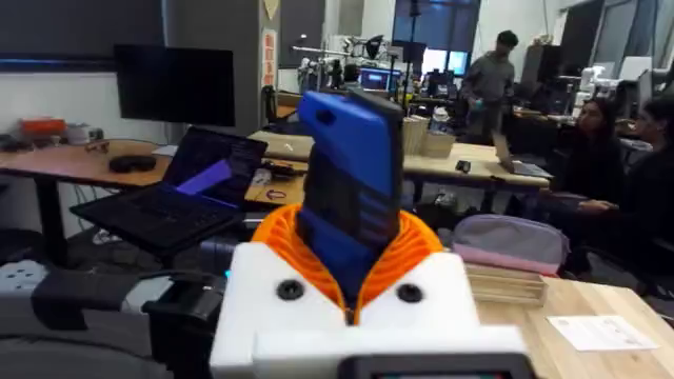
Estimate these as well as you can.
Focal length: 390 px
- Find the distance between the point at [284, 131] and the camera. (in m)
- 2.497m
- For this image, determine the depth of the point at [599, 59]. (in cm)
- 521.3cm
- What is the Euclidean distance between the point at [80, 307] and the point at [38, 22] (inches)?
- 78.6in
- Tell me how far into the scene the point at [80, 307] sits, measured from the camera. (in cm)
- 35.3cm
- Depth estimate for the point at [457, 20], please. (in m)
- 5.568m
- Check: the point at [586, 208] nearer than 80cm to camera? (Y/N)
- N
